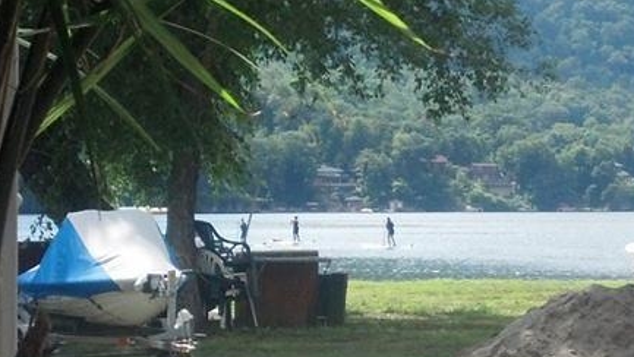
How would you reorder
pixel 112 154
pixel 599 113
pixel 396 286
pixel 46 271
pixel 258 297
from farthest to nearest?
pixel 599 113 → pixel 396 286 → pixel 258 297 → pixel 112 154 → pixel 46 271

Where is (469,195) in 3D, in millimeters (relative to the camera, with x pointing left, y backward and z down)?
(-1891, -18603, 209)

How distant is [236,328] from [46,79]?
993cm

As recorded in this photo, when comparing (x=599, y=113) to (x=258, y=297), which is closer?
(x=258, y=297)

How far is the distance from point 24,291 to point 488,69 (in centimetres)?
418

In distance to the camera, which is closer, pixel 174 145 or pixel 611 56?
pixel 174 145

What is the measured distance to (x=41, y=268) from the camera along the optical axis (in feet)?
25.1

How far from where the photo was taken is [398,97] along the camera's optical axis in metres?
16.7

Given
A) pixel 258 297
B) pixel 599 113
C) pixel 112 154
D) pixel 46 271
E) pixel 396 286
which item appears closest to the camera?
pixel 46 271

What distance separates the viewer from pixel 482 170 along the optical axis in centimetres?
1882

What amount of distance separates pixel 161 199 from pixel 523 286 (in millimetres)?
4807

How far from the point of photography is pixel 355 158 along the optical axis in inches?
663

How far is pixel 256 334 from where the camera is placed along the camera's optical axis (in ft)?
33.5

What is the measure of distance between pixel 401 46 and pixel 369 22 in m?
0.48

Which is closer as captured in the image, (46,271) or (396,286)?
(46,271)

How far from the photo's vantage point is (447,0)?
992cm

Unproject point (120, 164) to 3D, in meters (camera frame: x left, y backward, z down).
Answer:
(1.32, -10.16, -0.09)

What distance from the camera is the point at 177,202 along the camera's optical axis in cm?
1052

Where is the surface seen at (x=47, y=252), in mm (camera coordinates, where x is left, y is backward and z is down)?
(1391, -7816, 382)

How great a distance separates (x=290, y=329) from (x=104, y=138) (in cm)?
258

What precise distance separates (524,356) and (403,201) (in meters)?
10.2

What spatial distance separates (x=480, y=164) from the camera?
61.6 ft

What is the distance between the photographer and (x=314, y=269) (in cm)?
1075
